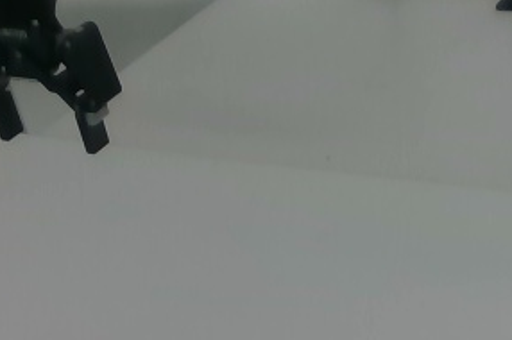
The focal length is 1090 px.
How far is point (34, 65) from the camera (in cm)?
81.8
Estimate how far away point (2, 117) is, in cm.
89.0
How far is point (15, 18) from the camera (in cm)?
78.9
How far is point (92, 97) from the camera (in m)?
0.81
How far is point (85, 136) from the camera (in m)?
0.85
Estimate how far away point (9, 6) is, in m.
0.78
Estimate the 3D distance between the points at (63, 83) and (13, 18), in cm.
6.2
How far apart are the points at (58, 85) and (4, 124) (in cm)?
9.8
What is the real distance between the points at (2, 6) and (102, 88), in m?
0.09
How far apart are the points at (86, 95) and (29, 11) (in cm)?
7.3
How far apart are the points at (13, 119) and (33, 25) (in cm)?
11.8
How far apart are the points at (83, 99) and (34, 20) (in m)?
0.07
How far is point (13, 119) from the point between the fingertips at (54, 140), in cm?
4.5
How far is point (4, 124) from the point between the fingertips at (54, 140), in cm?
4.6
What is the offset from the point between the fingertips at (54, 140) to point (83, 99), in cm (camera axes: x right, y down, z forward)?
3.5, -2.7, -5.8
